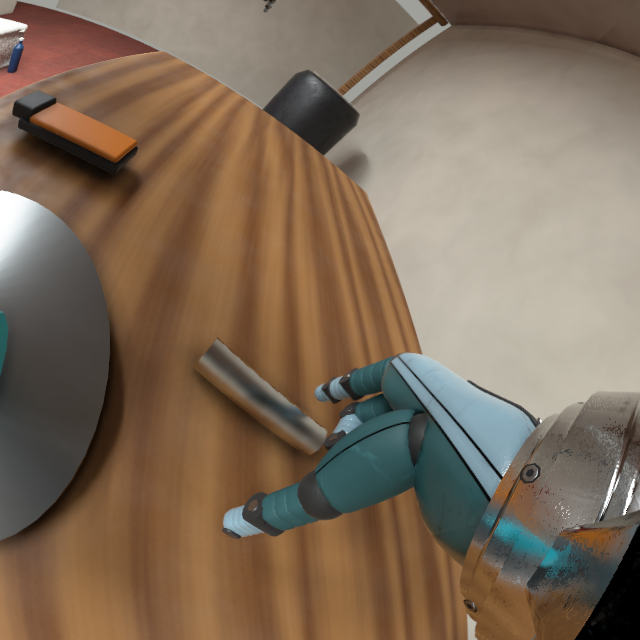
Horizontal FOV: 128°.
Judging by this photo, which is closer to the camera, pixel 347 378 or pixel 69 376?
pixel 69 376

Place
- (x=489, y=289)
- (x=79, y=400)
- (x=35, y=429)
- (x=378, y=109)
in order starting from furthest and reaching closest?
(x=378, y=109)
(x=489, y=289)
(x=79, y=400)
(x=35, y=429)

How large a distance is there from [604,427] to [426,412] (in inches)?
1.99

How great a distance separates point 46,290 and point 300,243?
251 millimetres

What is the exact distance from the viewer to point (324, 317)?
269mm

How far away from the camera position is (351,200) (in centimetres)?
54.5

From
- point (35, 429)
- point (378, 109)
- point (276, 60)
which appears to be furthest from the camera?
point (276, 60)

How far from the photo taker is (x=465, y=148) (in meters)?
1.119

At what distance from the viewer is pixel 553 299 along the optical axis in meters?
0.652

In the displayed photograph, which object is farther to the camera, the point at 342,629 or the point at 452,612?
the point at 452,612

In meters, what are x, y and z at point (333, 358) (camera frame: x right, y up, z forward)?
(0.012, -0.034, 0.248)

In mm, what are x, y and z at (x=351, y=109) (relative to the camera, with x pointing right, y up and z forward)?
(180, 1203, 1324)

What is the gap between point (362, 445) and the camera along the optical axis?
0.075m

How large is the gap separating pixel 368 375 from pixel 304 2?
181.74 inches

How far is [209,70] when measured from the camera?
9.021 feet

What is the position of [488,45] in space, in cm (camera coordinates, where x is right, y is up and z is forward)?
(130.8, 213.0, 119.5)

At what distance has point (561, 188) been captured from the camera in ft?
2.273

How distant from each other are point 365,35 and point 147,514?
471.7 centimetres

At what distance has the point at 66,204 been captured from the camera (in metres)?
0.124

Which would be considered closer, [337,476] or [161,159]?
[337,476]

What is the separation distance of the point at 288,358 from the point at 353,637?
0.219m

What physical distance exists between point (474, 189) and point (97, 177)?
1.276 metres

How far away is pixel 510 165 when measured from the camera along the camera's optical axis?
2.929ft
